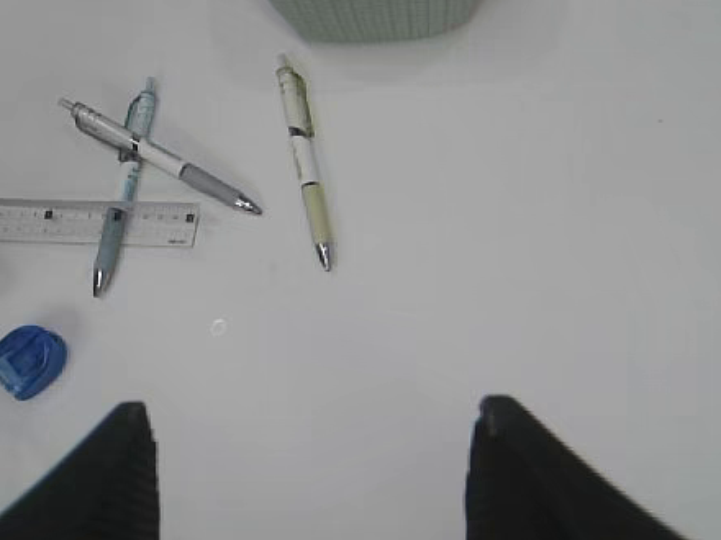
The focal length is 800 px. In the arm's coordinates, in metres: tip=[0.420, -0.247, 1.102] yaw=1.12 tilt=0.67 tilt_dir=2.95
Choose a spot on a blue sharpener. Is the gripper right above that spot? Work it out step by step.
Blue sharpener: pixel (28, 357)
Spot straight below the gripper: (415, 430)
Offset right in the picture: about -0.227 m
Offset up in the picture: about 0.044 m
Picture right, in the arm's axes = (cos(yaw), sin(yaw)) = (cos(1.12), sin(1.12)) = (0.436, 0.900)
Picture up, in the arm's axes = (-sin(yaw), cos(yaw)) = (-0.900, 0.436)
Move = offset right * picture right + offset up * picture up = -0.227 * (0.436, 0.900) + 0.044 * (-0.900, 0.436) = (-0.139, -0.185) m
Target = tip + move = (0.420, -0.247) + (-0.139, -0.185) = (0.281, -0.432) m
Length of the move = sqrt((-0.139)^2 + (-0.185)^2) = 0.231 m
Lined up (within 0.02 m)? 0.231 >= 0.02, so no
